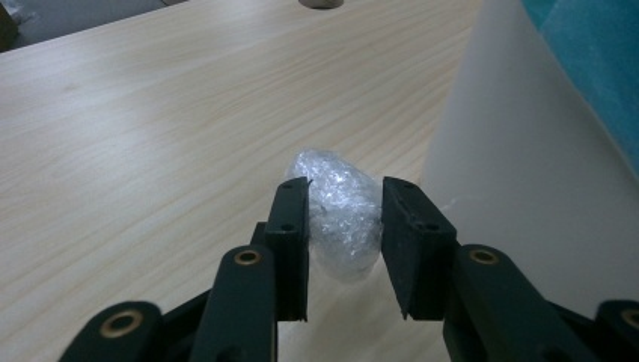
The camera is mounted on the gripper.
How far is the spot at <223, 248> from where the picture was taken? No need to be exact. 0.17 m
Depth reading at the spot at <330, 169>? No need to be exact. 0.13 m
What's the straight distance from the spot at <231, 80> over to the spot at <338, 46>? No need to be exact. 0.10 m
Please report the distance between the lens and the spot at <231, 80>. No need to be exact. 0.25 m
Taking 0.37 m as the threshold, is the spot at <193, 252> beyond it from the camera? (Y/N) N
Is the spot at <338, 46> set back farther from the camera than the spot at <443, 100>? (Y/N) Y
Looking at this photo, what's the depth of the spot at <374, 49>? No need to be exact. 0.29 m
